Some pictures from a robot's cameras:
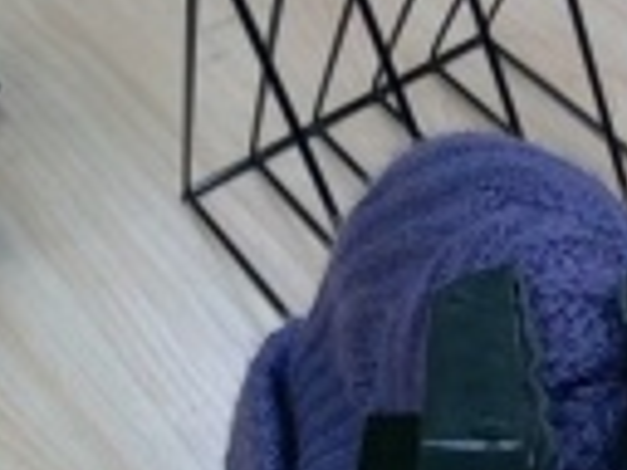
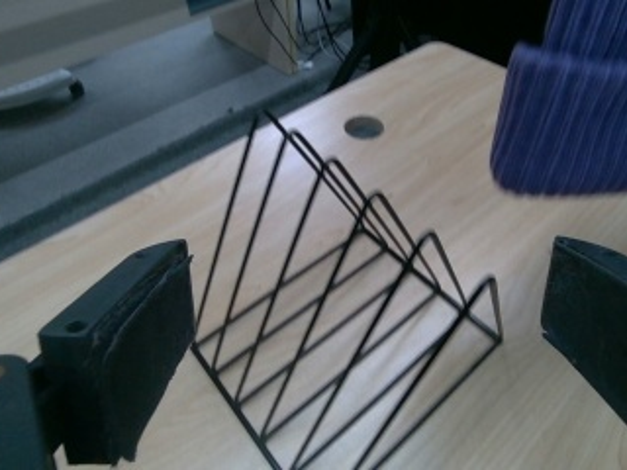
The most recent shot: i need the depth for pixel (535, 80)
0.168 metres.

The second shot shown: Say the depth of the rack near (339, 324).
Roughly 0.347 metres.

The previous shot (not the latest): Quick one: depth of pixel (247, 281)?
Roughly 0.424 metres.

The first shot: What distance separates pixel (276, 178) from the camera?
Somewhere near 0.451 metres.

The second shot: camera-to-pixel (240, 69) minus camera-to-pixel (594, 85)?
It's 1.618 metres farther away.

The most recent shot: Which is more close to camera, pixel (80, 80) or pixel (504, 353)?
Pixel (504, 353) is in front.

